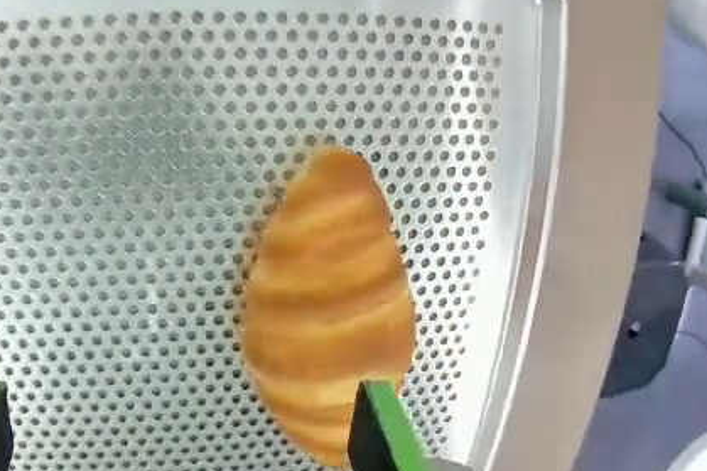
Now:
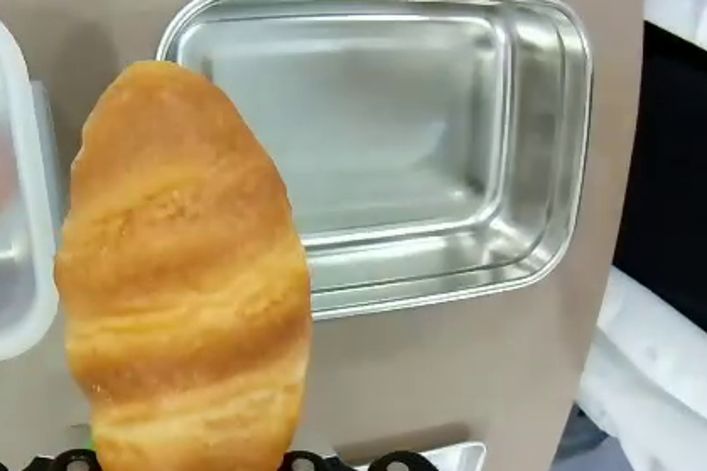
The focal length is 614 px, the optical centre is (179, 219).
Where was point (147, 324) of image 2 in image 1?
moved
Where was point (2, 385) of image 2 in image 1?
out of view
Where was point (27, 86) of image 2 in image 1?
out of view
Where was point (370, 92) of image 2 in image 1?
out of view
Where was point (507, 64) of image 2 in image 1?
out of view
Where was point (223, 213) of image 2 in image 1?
moved
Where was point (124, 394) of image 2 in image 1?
moved
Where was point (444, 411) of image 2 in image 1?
out of view
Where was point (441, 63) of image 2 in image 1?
out of view
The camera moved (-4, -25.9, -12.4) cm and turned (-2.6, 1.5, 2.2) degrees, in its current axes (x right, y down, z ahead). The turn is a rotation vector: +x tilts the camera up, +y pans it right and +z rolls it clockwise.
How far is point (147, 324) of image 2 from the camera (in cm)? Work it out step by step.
Match in image 1: it moved, so can't triangulate
Depth by eye ~ 9.8 cm
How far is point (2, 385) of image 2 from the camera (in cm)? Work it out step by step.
Match in image 1: out of view, so can't triangulate
Depth by eye ~ 29.8 cm
